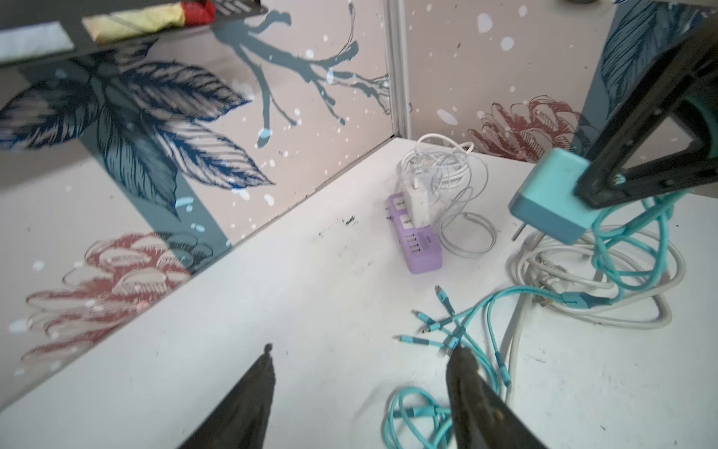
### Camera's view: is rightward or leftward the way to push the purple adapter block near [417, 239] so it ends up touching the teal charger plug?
rightward

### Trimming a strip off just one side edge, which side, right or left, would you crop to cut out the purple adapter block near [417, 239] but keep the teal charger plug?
left

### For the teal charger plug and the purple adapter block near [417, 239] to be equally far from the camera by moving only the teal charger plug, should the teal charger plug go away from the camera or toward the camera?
away from the camera

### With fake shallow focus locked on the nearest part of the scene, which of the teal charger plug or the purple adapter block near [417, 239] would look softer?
the purple adapter block

